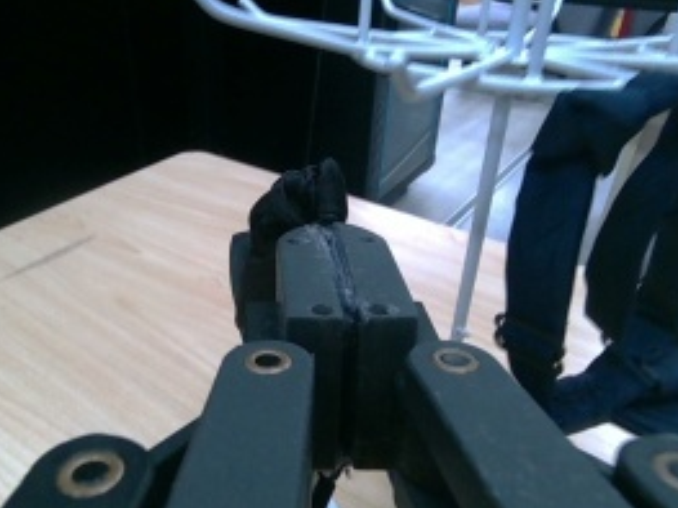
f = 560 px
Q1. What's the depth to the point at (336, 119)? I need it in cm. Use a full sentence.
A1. From where the picture was taken, the point at (336, 119) is about 145 centimetres away.

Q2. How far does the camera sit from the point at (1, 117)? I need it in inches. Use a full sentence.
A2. The point at (1, 117) sits 40 inches from the camera.

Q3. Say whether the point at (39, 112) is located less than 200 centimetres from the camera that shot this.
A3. Yes.

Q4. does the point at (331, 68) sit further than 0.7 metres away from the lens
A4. Yes.

